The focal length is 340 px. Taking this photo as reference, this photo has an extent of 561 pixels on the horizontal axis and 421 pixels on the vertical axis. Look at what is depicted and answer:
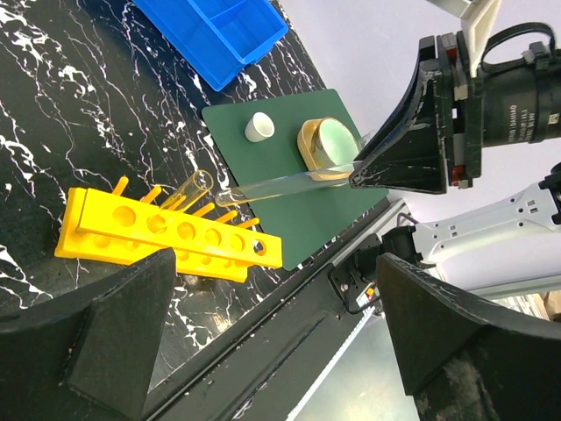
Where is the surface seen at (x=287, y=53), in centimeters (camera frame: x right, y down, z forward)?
(1.2, -36.7, 78.1)

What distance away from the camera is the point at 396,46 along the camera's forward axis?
2.560 feet

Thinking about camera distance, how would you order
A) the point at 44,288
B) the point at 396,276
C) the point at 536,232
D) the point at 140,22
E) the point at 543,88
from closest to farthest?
the point at 396,276, the point at 543,88, the point at 44,288, the point at 536,232, the point at 140,22

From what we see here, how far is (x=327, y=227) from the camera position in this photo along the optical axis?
658 millimetres

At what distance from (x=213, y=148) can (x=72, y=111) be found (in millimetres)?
196

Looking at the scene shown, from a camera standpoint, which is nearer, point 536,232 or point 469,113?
point 469,113

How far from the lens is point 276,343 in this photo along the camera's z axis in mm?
491

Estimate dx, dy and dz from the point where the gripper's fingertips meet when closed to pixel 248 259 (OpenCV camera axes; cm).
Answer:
(-3.7, 3.3, 24.8)

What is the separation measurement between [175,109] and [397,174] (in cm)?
37.1

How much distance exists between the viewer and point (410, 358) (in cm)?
11.1

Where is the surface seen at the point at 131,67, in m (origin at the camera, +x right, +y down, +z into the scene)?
(-0.218, -0.212, 0.490)

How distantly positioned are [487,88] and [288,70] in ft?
1.974

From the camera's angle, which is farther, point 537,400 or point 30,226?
point 30,226

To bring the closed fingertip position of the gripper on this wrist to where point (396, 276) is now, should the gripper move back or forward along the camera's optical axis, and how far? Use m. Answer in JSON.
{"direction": "back", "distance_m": 0.024}

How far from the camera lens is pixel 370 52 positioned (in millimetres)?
816

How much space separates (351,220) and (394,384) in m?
0.322

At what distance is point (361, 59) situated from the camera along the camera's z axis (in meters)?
0.833

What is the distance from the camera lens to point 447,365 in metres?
0.088

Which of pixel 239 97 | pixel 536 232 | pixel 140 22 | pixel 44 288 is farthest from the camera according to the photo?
pixel 239 97

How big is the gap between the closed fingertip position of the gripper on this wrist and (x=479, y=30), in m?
0.176

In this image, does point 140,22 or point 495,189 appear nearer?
point 140,22

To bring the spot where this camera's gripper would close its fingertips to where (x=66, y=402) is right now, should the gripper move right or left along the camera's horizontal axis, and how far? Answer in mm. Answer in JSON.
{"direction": "left", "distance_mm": 44}

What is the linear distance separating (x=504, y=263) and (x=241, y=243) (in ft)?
2.357

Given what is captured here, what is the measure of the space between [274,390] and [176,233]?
26.6cm

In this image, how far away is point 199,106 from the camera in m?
0.550

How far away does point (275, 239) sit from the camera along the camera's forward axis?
1.433ft

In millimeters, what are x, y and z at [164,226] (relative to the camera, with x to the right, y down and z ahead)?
(-116, 13, 338)
